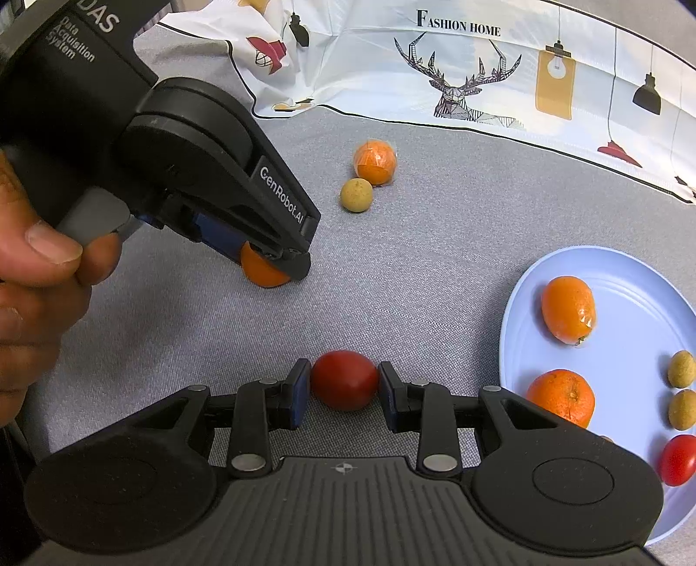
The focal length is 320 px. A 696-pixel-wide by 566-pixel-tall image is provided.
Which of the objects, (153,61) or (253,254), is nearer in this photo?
(253,254)

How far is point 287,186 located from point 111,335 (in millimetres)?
192

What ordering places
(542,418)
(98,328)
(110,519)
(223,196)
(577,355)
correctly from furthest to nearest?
(98,328) → (577,355) → (223,196) → (542,418) → (110,519)

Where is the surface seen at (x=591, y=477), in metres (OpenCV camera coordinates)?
(0.049, 0.037, 0.043)

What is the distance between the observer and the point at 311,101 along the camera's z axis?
43.7 cm

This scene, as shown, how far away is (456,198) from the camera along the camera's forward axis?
0.265 m

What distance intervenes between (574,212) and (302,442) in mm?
295

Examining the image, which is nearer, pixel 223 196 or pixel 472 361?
pixel 223 196

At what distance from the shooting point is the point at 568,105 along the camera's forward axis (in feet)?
1.127

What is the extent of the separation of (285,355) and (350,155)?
0.716ft

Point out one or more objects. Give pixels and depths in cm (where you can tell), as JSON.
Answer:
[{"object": "blue plate", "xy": [631, 305]}, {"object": "tomato", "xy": [345, 380], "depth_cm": 13.0}]

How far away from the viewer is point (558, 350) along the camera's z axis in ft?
0.544

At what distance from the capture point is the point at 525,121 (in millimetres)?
352

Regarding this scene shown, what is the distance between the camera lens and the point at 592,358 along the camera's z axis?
159 millimetres

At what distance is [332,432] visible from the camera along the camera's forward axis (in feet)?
0.516

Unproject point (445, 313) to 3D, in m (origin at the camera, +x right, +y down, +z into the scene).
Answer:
(0.062, 0.014, 0.196)

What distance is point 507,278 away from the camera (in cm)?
20.9

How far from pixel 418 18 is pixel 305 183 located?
0.340m
